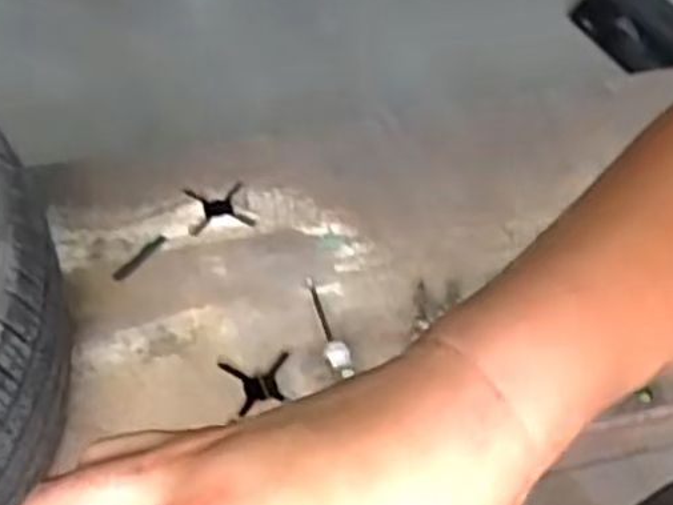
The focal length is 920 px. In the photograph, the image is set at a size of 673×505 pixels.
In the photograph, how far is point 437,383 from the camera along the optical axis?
27.2 cm

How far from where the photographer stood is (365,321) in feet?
3.40

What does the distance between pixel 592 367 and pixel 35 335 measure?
61.5 cm

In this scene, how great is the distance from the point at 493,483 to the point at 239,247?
86.3 cm

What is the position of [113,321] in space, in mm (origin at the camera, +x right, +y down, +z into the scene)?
(-251, 78, 1034)

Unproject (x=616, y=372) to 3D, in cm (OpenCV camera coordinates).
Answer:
(8.5, 3.6, 28.6)

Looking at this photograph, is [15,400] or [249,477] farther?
[15,400]

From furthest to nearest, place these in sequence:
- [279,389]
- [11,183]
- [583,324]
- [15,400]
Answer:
[279,389], [11,183], [15,400], [583,324]

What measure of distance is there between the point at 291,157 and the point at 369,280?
22.9 cm

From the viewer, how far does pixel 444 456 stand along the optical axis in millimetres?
257

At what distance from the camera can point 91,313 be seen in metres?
1.05

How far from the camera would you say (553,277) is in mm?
297

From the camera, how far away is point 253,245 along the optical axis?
43.60 inches

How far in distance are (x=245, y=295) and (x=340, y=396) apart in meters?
0.78

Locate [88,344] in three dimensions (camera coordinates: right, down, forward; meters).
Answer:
(-0.275, 0.102, 1.016)

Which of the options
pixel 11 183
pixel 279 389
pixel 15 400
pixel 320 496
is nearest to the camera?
pixel 320 496

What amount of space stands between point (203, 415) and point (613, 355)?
0.73 m

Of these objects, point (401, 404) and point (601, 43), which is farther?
point (601, 43)

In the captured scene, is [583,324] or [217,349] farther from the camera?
[217,349]

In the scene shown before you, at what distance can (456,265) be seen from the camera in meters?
1.08

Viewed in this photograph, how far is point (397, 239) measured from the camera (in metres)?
1.12

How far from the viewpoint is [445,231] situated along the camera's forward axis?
1.13m

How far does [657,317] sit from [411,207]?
2.829 feet
